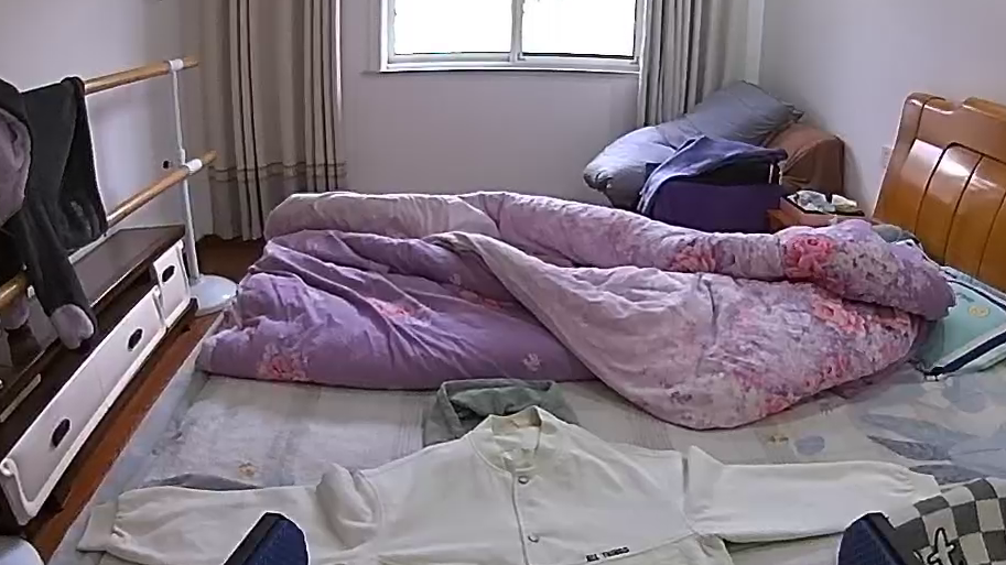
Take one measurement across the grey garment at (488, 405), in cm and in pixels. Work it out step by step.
Real span ≈ 25.4 cm
Edges: (424, 415), (563, 395)
Span in the image = sqrt((563 - 424)^2 + (415 - 395)^2) = 140 px
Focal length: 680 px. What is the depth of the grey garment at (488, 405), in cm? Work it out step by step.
Distance = focal length * real span / span in the image = 680 * 25.4 / 140 = 123.4 cm
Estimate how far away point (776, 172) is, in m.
2.708
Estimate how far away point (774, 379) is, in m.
1.255
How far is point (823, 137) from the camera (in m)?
2.760
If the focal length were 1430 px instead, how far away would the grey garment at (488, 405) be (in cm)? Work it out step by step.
Distance = focal length * real span / span in the image = 1430 * 25.4 / 140 = 259.4 cm
